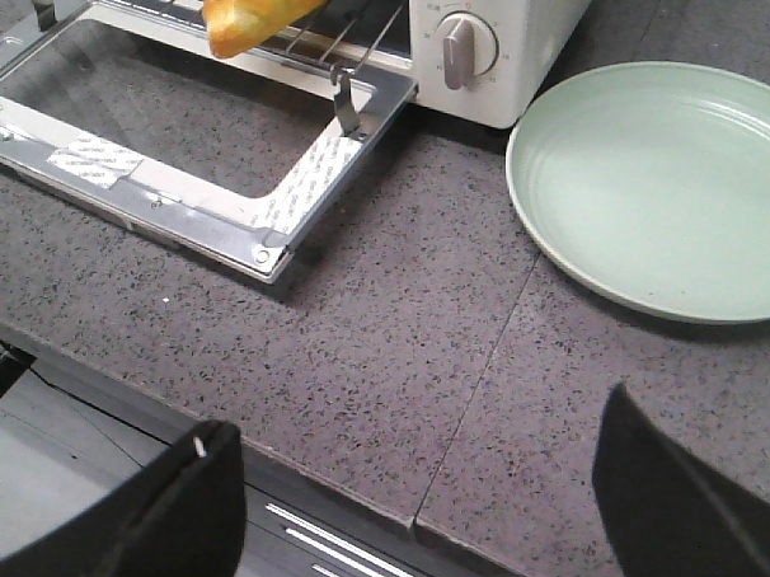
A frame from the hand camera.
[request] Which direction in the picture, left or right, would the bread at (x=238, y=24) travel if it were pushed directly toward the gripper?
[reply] right
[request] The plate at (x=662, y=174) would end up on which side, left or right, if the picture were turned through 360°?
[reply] right
